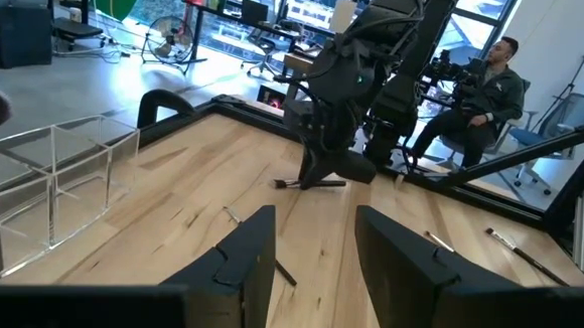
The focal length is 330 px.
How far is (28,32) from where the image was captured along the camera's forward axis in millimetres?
2651

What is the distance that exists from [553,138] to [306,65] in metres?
1.429

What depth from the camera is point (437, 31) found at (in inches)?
22.09

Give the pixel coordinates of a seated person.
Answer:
(477, 90)

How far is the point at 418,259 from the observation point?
0.069 metres

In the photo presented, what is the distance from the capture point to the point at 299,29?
3857mm

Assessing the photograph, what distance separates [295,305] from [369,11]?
1.194ft

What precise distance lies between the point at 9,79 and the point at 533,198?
4.640 m

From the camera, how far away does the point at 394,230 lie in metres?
0.085

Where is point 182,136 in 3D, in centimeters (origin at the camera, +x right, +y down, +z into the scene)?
(-18.9, -4.8, 56.2)

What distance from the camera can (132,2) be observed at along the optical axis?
3.987 metres

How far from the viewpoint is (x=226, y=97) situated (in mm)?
762

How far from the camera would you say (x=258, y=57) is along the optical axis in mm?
4032

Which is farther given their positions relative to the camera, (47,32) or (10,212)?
(47,32)

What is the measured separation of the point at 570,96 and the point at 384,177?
12.385ft

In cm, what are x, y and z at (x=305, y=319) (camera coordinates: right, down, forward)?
(1.2, 14.3, 29.8)

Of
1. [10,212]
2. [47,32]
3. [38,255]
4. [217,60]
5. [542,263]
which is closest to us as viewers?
[38,255]

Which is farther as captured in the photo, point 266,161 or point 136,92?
point 136,92
